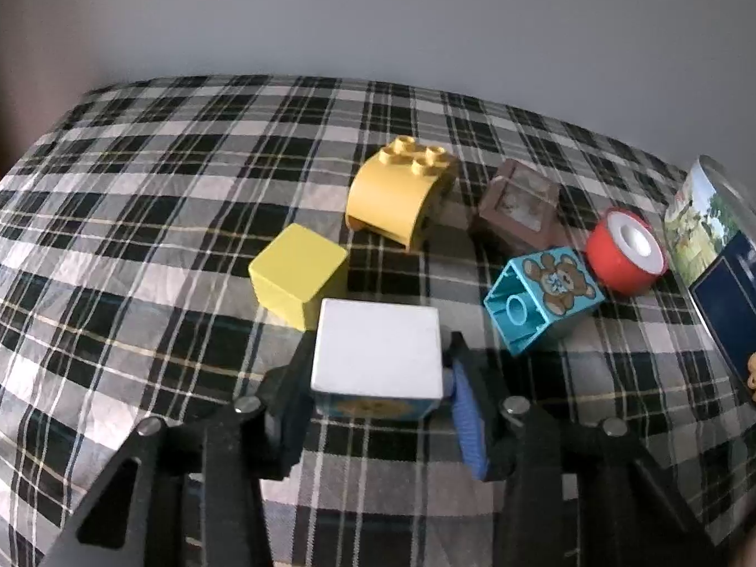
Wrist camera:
Is there more horizontal room between the red roller and the left edge of the photo than between it and the right edge?
=> yes
In a 1x2 grid whose cells are indexed by increasing x, which cell contains the red roller, column 1 or column 0?
=> column 1
Rotating the picture 90 degrees counterclockwise, which would sit farther left, the white-topped block @ 378,353 or the red roller?
=> the red roller
Leaving out the nearer of the red roller and the white-topped block @ 378,353 to the camera, is the red roller the one left?
=> yes
If the image centre were the origin and the x-axis pointed left, would the checked cloth @ 103,306's x value be negative or positive?
=> positive
